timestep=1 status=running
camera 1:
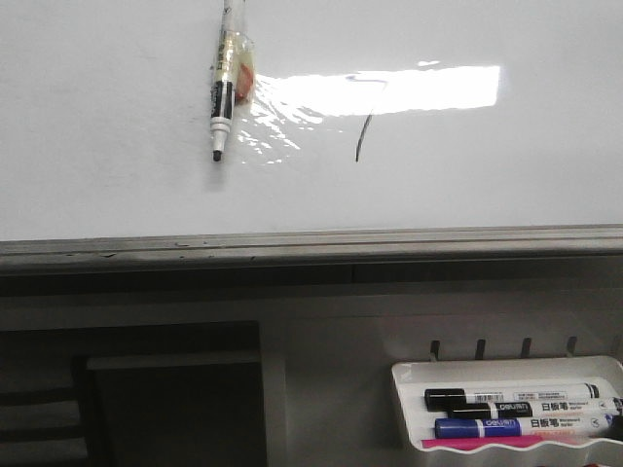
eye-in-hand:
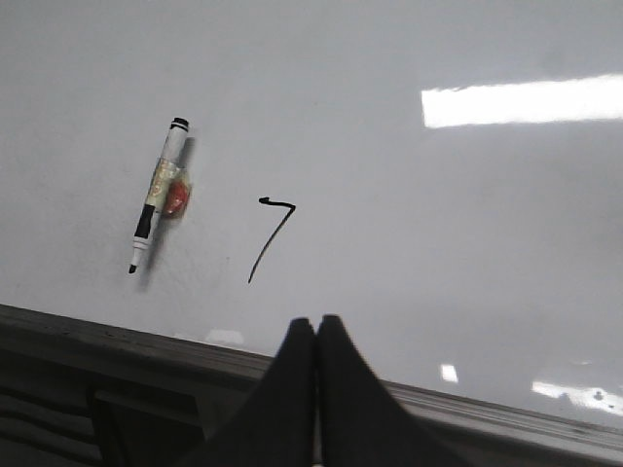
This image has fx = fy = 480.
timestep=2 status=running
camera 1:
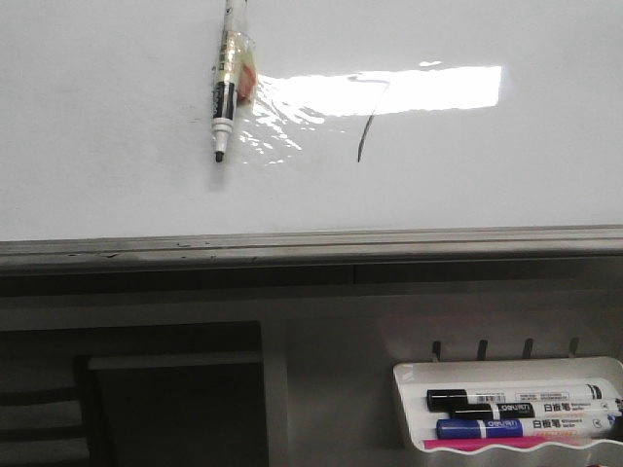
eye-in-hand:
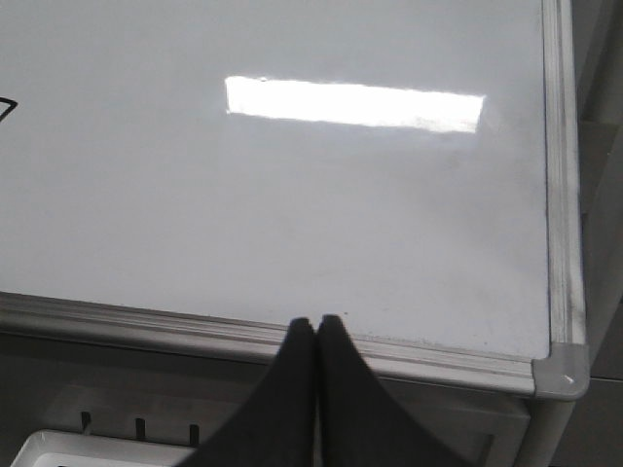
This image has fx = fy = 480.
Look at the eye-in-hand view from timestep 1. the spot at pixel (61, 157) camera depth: 487 mm
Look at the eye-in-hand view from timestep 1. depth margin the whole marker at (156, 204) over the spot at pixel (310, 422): 316 mm
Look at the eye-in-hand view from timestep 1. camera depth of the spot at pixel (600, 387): 268 mm
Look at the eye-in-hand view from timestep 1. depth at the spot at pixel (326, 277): 345 mm
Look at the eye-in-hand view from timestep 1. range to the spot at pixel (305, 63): 399 mm
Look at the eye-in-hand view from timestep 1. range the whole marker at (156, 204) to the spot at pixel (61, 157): 168 mm
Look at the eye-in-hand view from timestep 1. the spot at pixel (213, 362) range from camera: 356 mm
